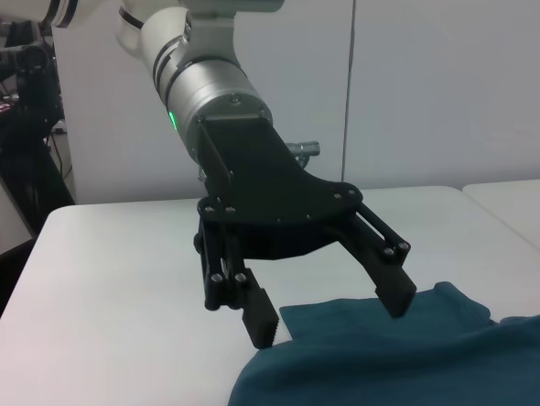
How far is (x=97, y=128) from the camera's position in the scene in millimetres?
777

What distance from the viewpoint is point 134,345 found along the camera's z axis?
0.497 metres

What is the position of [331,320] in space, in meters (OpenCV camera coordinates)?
(0.059, 0.111, 0.524)

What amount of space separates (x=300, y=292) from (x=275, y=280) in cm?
3.5

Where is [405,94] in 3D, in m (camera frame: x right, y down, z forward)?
(0.199, -0.158, 0.813)

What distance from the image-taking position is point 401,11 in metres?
0.763

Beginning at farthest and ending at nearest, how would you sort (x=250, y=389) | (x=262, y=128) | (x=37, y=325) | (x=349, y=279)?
(x=349, y=279), (x=37, y=325), (x=250, y=389), (x=262, y=128)

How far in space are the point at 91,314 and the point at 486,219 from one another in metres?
0.513

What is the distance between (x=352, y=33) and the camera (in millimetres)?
769

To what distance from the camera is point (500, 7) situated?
775 mm

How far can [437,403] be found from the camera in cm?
42.5

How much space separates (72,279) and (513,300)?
1.506 ft

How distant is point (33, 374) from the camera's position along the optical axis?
0.462 m

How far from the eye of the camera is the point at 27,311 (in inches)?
21.42

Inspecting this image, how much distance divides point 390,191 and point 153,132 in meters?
0.359

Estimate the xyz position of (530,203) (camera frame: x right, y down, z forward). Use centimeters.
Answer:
(37.2, 0.1, 79.0)

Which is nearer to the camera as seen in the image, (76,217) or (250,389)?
(250,389)

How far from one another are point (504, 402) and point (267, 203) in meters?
0.283

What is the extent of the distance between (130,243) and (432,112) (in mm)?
476

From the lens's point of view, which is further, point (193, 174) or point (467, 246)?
point (193, 174)

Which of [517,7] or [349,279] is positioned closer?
[349,279]

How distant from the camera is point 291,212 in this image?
0.269 m

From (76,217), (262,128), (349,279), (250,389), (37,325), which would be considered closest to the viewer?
(262,128)
